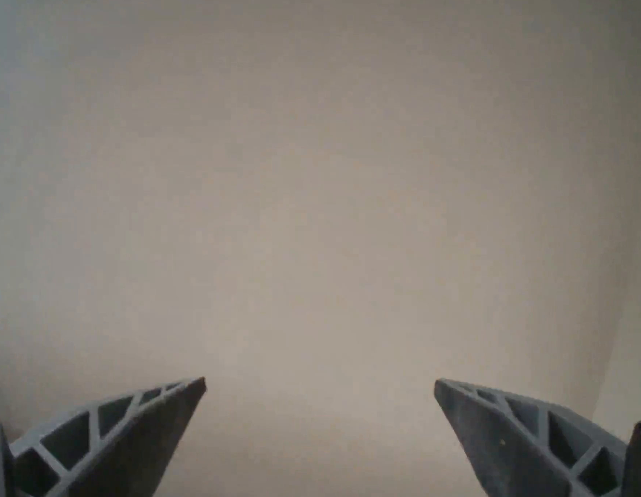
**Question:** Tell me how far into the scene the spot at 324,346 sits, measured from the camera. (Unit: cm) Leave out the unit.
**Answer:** 82.7

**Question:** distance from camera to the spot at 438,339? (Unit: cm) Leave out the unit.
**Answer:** 81.9

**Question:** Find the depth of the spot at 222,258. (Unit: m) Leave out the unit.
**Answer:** 0.861

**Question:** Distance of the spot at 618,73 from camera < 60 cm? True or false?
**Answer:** false

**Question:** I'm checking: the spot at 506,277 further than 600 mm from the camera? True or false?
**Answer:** true

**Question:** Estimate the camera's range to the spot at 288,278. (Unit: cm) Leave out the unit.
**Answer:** 84.9

